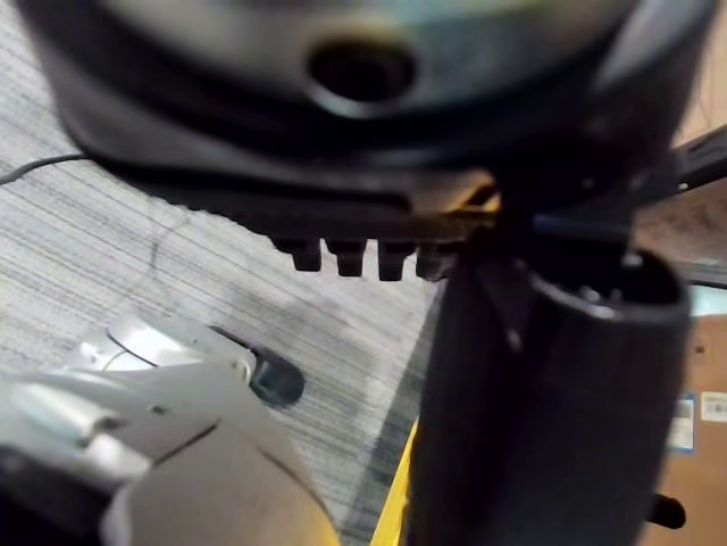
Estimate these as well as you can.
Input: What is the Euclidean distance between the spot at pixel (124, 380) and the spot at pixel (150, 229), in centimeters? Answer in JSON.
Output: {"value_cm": 50.0}
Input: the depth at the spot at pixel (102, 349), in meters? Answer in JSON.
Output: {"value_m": 0.254}
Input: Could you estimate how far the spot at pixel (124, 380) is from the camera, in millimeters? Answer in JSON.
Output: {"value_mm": 111}
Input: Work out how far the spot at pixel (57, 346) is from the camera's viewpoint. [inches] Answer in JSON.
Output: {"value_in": 18.0}
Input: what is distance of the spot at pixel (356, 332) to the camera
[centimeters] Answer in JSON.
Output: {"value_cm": 63.4}
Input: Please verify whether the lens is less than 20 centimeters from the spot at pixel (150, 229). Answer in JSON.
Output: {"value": false}
